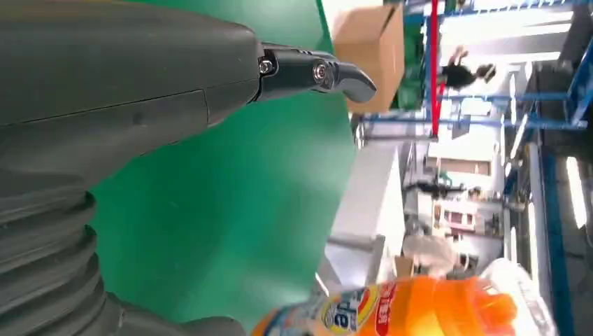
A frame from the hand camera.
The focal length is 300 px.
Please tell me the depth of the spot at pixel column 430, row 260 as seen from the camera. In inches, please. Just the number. 158
